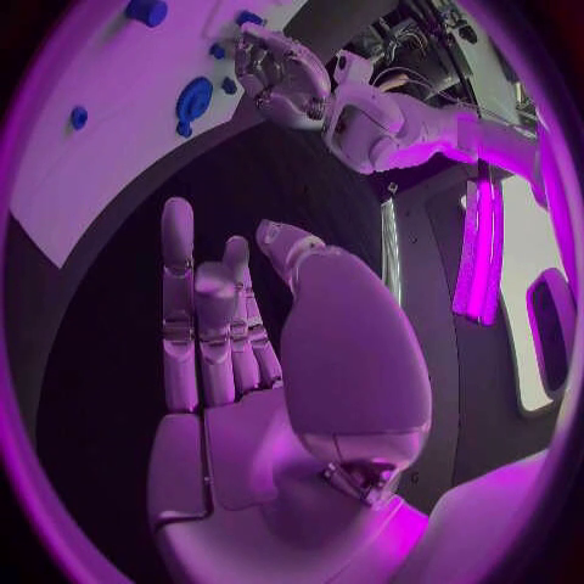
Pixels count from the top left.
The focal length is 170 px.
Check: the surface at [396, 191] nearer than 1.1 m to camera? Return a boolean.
false

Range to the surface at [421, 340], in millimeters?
around 1102 mm

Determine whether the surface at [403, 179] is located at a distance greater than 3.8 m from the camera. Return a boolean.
false

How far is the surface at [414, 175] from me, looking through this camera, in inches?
around 69.3 in

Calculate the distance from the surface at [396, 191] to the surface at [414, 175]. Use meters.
around 0.361 m

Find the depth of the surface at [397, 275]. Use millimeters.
around 1555 mm

